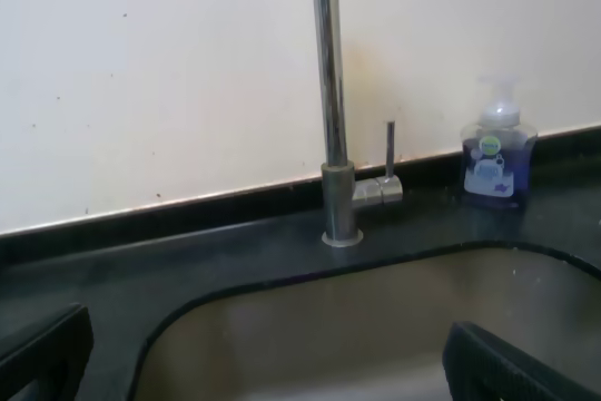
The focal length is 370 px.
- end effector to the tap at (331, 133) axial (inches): 13
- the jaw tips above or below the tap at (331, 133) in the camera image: below
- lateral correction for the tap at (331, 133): right
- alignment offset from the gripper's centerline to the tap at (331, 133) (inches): 3 right, 2 down
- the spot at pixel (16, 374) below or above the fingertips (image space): below
